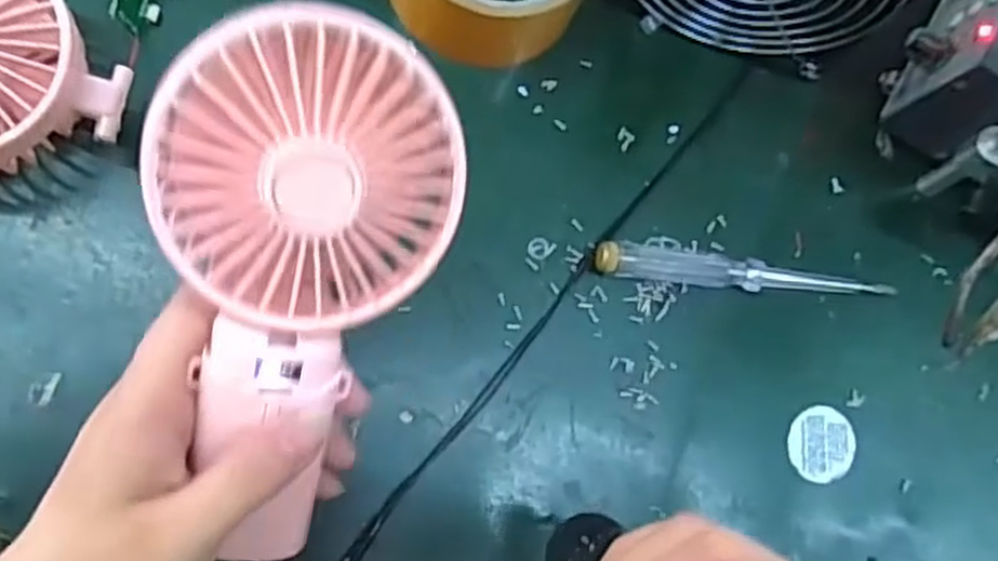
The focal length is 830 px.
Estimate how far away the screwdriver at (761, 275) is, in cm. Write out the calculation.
Opposite edges: (593, 262), (894, 290)
Real size parallel to the image plane ≈ 13.7 cm
Size in the image = √((894 − 593)² + (290 − 262)²) = 302 px
Distance from the camera = focal length × real size ÷ size in the image = 830 × 13.7 ÷ 302 = 37.7 cm
